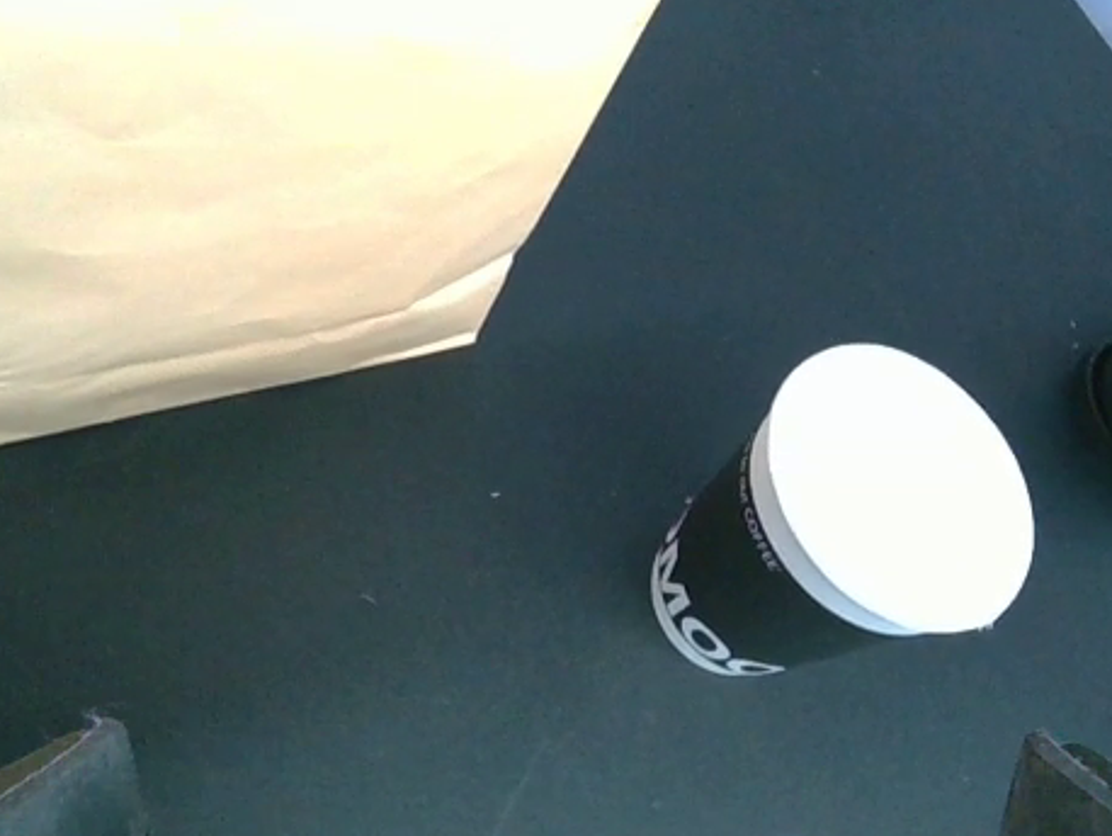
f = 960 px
Find the true width of the cup at 867,521.
1. 5.4 centimetres 2. 8.1 centimetres
Answer: 2. 8.1 centimetres
How far back from the lens is the cup at 867,521?
1. 7.4 centimetres 2. 13.8 centimetres 3. 25.8 centimetres
Answer: 3. 25.8 centimetres
The length of the cup at 867,521 is what?
1. 6.8 centimetres 2. 11.5 centimetres
Answer: 2. 11.5 centimetres
Looking at this photo, what's the depth of the tan paper bag at 149,139?
1. 2.2 centimetres 2. 18.6 centimetres 3. 9.2 centimetres 4. 4.5 centimetres
Answer: 2. 18.6 centimetres
